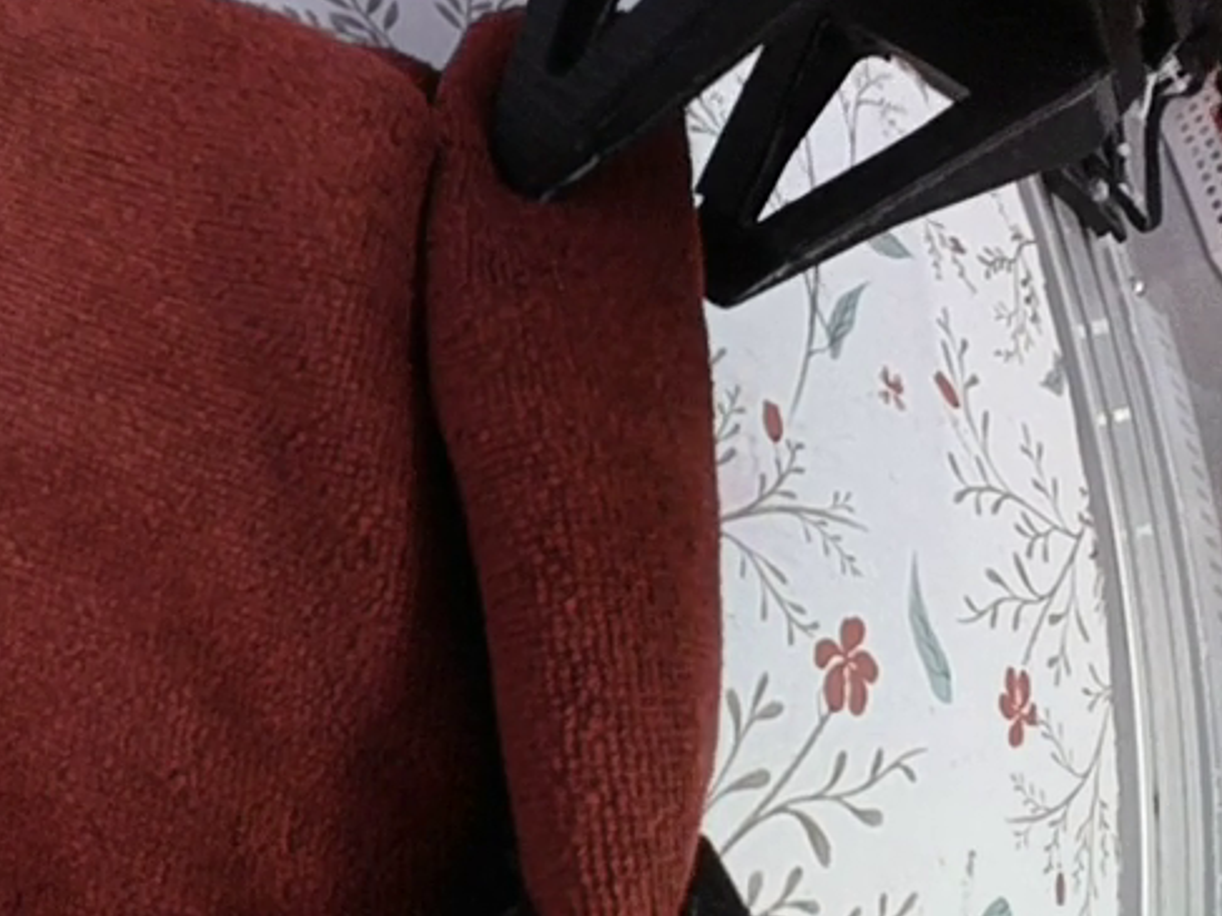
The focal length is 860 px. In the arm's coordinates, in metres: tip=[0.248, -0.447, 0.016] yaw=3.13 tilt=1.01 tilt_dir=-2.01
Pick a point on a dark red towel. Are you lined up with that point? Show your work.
Dark red towel: pixel (247, 442)
Going straight down, the gripper lands at: (571, 861)
Offset right in the image ≈ -0.047 m
Offset up in the image ≈ 0.045 m
Image right, in the arm's axes = (cos(yaw), sin(yaw)) = (cos(3.13), sin(3.13)) = (-1.000, 0.012)
Image up, in the arm's axes = (-sin(yaw), cos(yaw)) = (-0.012, -1.000)
Move = offset right × image right + offset up × image up = -0.047 × (-1.000, 0.012) + 0.045 × (-0.012, -1.000) = (0.046, -0.046) m
Goal = tip + move = (0.248, -0.447) + (0.046, -0.046) = (0.294, -0.493) m
Distance to move = √(0.046² + (-0.046)²) = 0.065 m
Lined up (within 0.02 m)? 0.065 ≥ 0.02, so no
